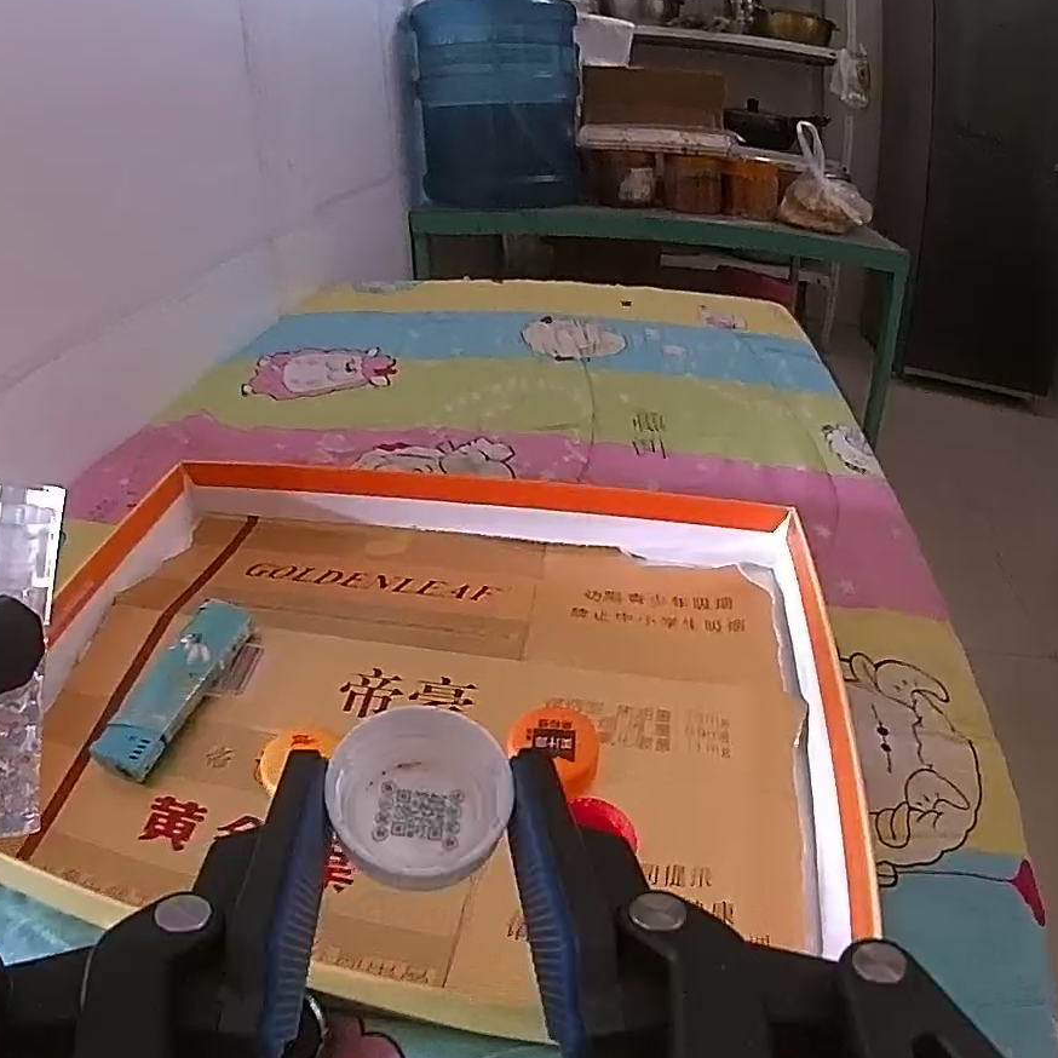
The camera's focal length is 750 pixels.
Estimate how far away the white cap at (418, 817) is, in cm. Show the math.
Real size: about 3.0 cm
Opposite edges: (418, 706), (418, 889)
Size in pixels = 889 - 706 = 183 px
Distance from the camera = focal length * real size / size in pixels = 750 * 3.0 / 183 = 12.3 cm
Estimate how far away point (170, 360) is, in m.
0.54
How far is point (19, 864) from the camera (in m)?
0.18
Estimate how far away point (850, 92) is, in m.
1.46
